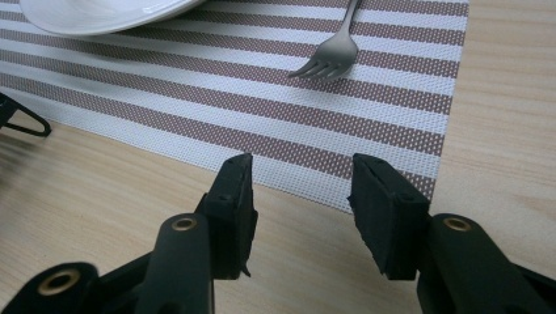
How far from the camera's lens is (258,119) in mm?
155

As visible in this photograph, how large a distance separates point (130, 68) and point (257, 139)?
11.8 centimetres

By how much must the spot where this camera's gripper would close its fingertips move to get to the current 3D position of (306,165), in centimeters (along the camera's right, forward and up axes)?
(0.5, 2.5, 0.2)

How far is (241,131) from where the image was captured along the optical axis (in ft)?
0.505

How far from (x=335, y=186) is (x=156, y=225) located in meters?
0.088

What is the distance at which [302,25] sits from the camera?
0.182 metres

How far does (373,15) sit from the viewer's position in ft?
0.569

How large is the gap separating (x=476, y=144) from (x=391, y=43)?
72mm

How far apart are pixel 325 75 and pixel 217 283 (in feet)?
0.355

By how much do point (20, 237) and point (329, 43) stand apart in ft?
0.665

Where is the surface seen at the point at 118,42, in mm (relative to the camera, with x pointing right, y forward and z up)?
(-122, 217, 88)

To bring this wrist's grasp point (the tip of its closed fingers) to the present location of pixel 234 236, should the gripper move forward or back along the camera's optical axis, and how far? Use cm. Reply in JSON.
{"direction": "back", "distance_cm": 4.0}

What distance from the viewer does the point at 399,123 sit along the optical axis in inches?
5.37

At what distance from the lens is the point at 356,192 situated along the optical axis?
0.312 ft

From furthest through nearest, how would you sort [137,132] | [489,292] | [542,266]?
1. [137,132]
2. [542,266]
3. [489,292]

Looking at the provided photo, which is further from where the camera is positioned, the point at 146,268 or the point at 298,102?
the point at 298,102

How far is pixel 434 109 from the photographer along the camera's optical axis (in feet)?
0.446

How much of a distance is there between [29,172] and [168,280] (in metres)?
0.181

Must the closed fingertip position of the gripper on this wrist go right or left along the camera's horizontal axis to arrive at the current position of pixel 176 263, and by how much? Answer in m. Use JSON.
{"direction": "left", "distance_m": 0.029}

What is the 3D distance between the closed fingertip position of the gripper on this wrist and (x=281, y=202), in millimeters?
25

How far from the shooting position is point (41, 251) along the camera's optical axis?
146mm

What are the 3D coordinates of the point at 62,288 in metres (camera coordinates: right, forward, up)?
(-0.040, 0.053, -0.025)

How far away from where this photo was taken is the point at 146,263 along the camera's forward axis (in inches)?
2.60

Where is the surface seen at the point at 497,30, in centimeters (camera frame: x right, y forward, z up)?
(11.6, 15.0, 6.7)

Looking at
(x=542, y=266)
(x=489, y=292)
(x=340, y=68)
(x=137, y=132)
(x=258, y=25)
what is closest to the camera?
(x=489, y=292)

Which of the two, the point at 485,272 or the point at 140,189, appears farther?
the point at 140,189
